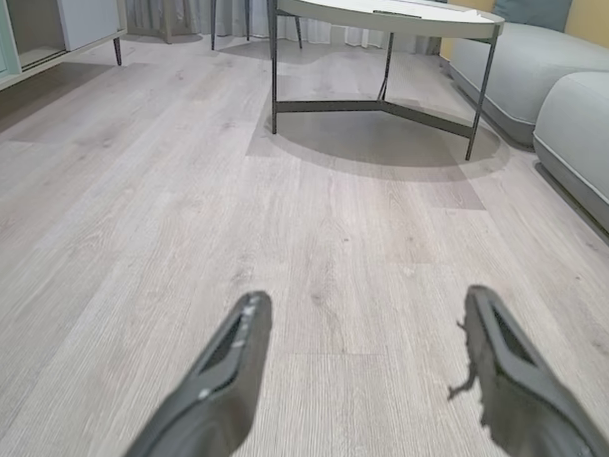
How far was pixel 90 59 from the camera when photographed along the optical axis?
8.638 feet

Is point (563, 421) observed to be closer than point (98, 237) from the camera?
Yes

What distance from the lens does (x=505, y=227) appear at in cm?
125.8

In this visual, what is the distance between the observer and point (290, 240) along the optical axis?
1.167 m

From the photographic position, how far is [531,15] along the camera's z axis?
2.616 meters

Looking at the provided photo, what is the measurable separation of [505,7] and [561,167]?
1.623 meters

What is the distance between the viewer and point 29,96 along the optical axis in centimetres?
204.6

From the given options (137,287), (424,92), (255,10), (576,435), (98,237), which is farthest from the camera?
(255,10)

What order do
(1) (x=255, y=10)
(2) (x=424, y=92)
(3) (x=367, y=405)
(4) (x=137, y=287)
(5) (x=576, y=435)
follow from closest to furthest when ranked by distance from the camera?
1. (5) (x=576, y=435)
2. (3) (x=367, y=405)
3. (4) (x=137, y=287)
4. (2) (x=424, y=92)
5. (1) (x=255, y=10)

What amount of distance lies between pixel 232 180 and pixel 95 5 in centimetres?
127.1

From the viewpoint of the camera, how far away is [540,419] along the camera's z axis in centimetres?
7.4

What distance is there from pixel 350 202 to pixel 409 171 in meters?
0.325

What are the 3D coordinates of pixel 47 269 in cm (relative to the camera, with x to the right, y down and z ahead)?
(-51.1, 8.3, 105.4)

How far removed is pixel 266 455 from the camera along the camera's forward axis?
0.677 meters

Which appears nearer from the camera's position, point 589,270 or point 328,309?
point 328,309

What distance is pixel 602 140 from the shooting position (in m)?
1.231

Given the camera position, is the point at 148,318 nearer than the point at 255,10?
Yes

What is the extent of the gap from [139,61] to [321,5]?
1433 mm

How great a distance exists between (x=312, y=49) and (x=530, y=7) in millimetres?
1403

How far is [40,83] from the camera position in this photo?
7.210ft

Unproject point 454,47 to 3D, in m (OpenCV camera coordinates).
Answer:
(0.834, -1.020, 2.643)

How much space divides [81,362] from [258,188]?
0.707 m

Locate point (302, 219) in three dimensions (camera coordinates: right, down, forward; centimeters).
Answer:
(-0.4, -2.5, 126.4)
